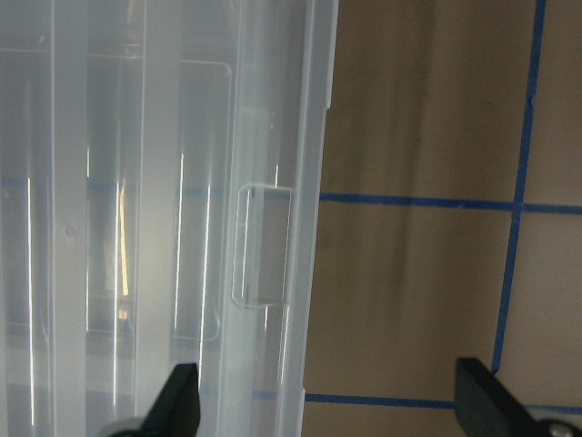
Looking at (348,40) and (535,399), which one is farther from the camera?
(535,399)

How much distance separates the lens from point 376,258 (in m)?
0.48

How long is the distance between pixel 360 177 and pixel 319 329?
181mm

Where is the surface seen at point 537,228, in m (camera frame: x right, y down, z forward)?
(0.272, 0.011, 0.468)

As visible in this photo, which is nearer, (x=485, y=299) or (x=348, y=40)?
(x=348, y=40)

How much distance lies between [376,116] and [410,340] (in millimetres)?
256

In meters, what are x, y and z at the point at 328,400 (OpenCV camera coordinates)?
(0.043, 0.216, 0.503)

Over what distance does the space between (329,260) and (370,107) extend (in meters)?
0.17

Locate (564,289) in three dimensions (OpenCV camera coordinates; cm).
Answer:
(30.8, 8.1, 47.8)

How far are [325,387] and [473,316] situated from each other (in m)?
0.19

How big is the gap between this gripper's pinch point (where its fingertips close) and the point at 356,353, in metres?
0.35

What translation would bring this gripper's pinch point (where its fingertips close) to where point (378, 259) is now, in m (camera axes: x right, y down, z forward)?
(0.085, -0.011, 0.317)

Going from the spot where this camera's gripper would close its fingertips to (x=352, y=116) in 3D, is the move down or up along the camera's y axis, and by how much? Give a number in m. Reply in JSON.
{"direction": "up", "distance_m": 0.166}

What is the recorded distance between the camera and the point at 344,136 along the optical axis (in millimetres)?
457

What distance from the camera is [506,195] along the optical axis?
1.520 feet

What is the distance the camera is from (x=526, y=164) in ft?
1.50

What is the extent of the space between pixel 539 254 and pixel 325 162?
10.31 inches

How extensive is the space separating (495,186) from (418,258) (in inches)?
4.47

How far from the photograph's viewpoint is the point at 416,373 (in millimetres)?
497

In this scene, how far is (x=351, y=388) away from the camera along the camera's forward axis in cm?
50.0

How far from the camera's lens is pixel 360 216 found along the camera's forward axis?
47.0cm

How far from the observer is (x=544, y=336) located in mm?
487

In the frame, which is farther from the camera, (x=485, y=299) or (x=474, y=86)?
(x=485, y=299)

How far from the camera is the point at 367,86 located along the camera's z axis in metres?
0.45
